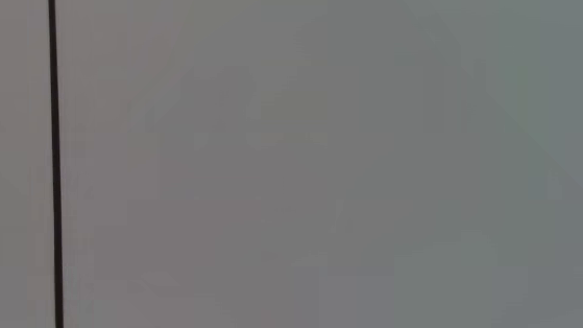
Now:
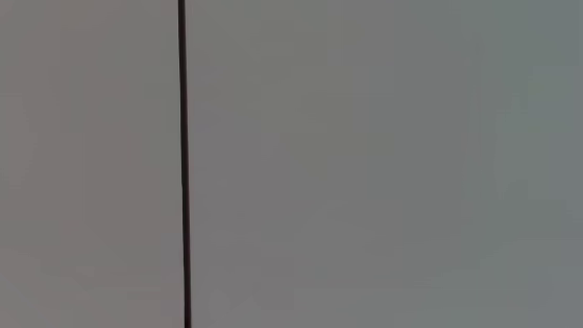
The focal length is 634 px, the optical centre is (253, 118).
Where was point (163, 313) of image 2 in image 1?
out of view
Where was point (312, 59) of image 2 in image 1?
[195, 177]
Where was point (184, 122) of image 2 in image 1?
[57, 250]
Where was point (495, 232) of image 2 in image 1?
out of view
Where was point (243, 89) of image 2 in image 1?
[122, 211]
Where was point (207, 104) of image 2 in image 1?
[82, 230]
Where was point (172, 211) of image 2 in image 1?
out of view
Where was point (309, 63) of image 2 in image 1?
[191, 181]
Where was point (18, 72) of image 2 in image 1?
out of view
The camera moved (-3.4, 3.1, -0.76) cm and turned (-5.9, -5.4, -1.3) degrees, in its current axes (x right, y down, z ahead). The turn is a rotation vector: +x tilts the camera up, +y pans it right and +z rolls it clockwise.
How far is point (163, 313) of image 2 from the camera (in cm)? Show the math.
Match in image 1: out of view, so can't triangulate
Depth by eye ~ 37.2 cm
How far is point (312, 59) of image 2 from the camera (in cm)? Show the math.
Match in image 1: (195, 177)
Lens distortion: small
Corrected for the turn = (195, 177) rotated by (5.9, 5.4, 1.3) degrees = (255, 111)
Disparity in x = 255 - 312 = -57 px
Pixels from centre = 255 - 253 = 2 px
Depth = (focal length * move right - pixels from centre * move ahead) / disparity = (634 * (-3.4) - 2 * (-0.76)) / (-57) = (-2155.6 - (-1.52)) / (-57) = -2154.08 / (-57) = 37.8 cm
